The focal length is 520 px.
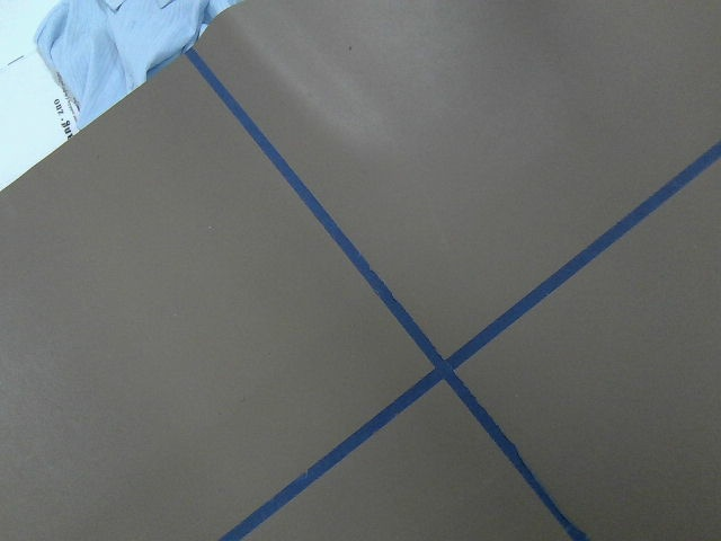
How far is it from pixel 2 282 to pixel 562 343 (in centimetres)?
50.0

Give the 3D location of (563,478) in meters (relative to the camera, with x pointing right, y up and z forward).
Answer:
(0.146, -0.147, 0.376)

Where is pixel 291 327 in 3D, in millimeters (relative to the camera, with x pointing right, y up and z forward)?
(-58, -45, 435)

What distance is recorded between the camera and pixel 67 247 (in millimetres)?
488

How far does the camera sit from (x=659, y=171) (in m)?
0.42

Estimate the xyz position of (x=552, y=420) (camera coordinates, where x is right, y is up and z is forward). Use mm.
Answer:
(141, -109, 386)

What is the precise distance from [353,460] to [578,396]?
17.5cm

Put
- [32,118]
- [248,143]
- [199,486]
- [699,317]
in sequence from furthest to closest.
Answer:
[32,118] → [248,143] → [199,486] → [699,317]

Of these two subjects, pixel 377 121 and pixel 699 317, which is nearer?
pixel 699 317

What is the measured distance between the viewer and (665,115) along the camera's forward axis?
0.43 metres

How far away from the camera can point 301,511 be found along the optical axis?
0.40m

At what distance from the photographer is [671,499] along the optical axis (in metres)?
0.36

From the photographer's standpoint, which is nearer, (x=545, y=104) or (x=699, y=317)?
(x=699, y=317)

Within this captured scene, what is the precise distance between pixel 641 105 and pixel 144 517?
0.53 meters

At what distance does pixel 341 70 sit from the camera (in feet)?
1.60

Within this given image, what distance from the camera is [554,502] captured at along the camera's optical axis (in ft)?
1.22

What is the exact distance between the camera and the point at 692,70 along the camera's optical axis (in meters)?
0.43

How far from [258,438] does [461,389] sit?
165 mm

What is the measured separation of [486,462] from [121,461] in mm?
293

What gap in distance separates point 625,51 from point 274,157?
12.56 inches

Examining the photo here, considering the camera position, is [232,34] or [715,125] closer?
[715,125]

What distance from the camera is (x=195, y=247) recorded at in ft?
1.53

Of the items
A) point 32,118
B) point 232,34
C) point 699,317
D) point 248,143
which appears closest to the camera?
point 699,317
